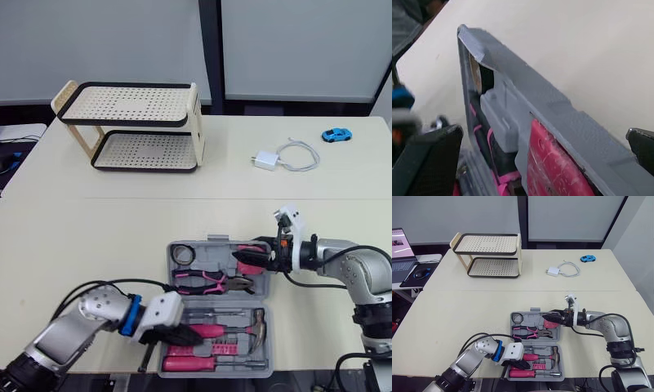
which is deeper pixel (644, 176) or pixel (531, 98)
Pixel (531, 98).
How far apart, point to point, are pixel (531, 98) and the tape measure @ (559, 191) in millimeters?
Around 36 millimetres.
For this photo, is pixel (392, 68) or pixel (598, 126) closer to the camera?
Pixel (598, 126).
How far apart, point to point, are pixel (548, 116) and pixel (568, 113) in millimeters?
Around 8 millimetres.
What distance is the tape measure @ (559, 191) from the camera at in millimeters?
Around 81 millimetres.
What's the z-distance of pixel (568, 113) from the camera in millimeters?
Around 90 millimetres.
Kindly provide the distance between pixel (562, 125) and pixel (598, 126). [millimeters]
Around 13 millimetres.
